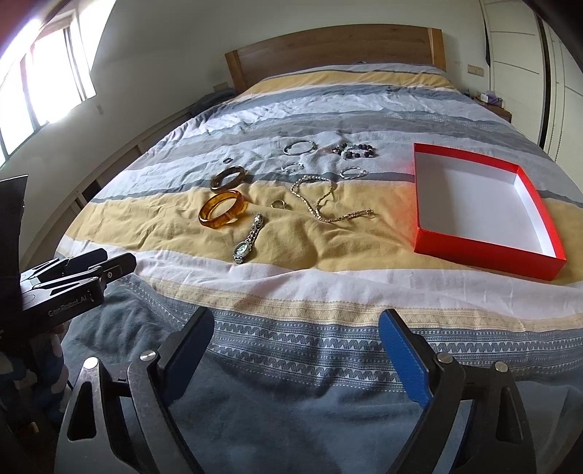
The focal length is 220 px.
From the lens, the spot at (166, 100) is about 1.408m away.
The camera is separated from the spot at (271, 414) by 0.136m.
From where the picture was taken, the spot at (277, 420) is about 0.131m away.
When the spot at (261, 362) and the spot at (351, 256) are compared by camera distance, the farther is the spot at (351, 256).
